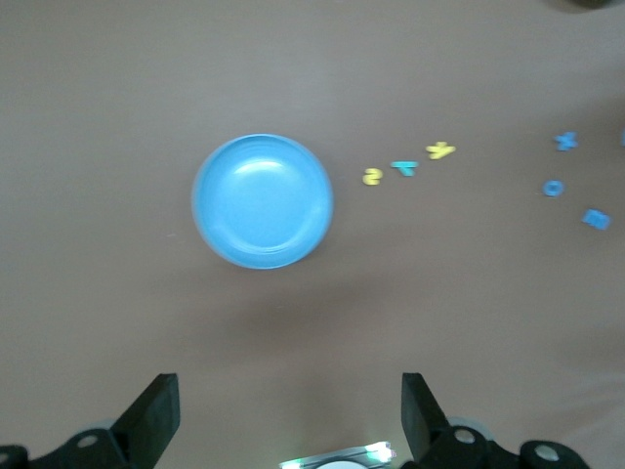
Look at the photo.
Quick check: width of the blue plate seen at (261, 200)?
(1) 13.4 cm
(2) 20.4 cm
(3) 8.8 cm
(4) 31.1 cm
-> 2
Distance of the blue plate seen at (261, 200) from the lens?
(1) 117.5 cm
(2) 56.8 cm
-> 2
